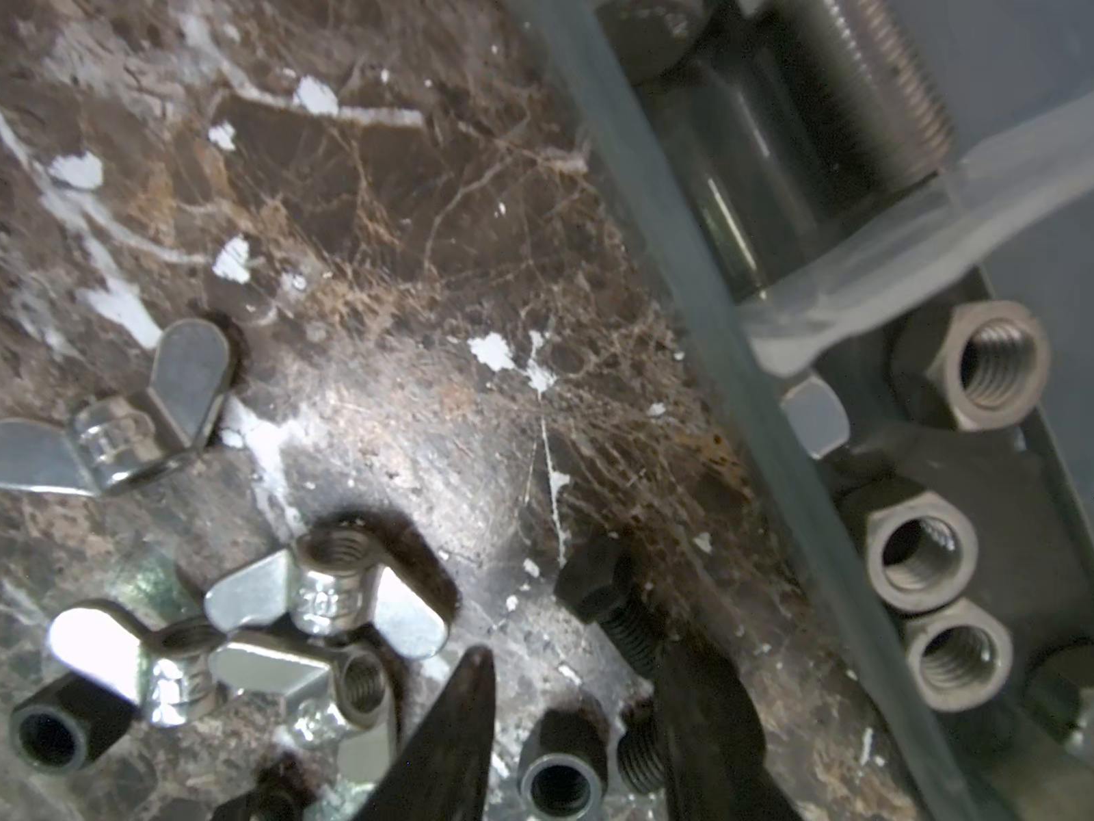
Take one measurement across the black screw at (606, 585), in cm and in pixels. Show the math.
Physical size ≈ 2.9 cm
Endpoints: (572, 554), (661, 636)
Apparent size = sqrt((661 - 572)^2 + (636 - 554)^2) = 121 px
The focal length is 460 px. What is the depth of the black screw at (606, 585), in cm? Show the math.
Distance = focal length * physical size / apparent size = 460 * 2.9 / 121 = 11.0 cm
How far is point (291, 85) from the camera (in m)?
0.101
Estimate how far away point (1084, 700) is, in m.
0.104
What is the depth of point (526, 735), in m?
0.125
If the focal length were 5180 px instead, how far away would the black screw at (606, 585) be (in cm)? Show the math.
Distance = focal length * physical size / apparent size = 5180 * 2.9 / 121 = 124.1 cm
